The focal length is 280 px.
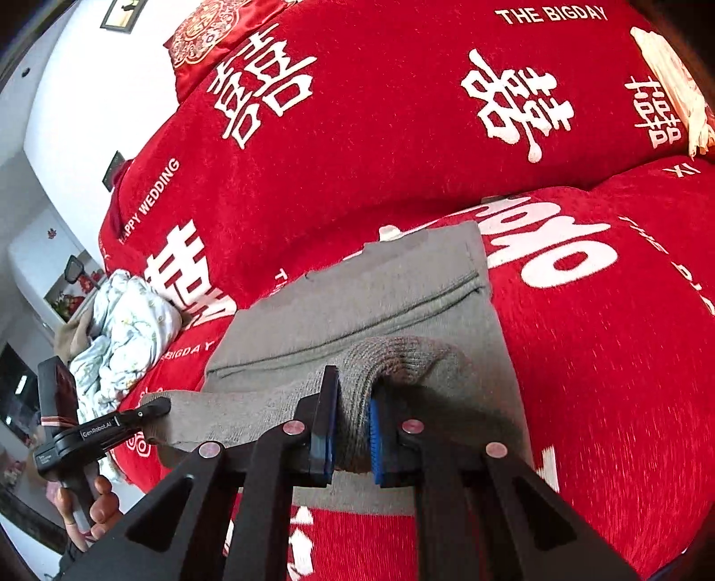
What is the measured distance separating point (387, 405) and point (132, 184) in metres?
0.929

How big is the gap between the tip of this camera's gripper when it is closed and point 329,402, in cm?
4.0

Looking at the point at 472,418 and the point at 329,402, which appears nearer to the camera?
the point at 329,402

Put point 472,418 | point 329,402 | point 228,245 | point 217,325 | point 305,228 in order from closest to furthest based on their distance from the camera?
point 329,402 → point 472,418 → point 305,228 → point 228,245 → point 217,325

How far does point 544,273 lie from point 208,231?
67.0 cm

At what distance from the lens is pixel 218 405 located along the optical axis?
22.0 centimetres

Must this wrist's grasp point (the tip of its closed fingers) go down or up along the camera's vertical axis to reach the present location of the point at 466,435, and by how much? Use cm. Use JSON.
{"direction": "down", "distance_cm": 3.0}

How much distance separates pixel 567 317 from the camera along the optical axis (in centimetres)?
17.4

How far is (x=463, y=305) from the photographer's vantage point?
234 mm

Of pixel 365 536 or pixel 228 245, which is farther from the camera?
pixel 228 245

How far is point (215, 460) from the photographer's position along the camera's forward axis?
6.0cm

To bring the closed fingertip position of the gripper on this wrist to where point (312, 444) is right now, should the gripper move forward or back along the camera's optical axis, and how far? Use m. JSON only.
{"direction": "back", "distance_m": 0.057}

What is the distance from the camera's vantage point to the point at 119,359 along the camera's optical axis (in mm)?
600

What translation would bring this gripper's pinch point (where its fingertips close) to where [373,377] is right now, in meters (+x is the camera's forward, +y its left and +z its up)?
(-0.027, -0.007, 0.009)

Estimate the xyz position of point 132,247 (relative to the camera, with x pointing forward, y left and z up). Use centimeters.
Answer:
(71.5, 75.7, 19.7)

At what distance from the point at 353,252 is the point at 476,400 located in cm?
41.2

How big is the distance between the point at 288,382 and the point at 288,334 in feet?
0.224

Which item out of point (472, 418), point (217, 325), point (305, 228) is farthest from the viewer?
point (217, 325)

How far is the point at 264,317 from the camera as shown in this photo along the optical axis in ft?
1.448

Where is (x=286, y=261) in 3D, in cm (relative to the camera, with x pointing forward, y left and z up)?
(55.9, 13.5, 9.0)

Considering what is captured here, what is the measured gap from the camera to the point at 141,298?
0.639m

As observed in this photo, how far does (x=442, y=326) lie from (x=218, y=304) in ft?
2.122

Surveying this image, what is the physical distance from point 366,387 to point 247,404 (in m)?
0.143

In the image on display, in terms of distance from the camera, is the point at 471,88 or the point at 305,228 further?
the point at 305,228

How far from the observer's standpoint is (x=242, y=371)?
355mm

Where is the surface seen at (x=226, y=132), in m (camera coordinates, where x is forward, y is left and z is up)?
(0.455, 0.263, 0.364)

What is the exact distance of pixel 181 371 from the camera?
1.726ft
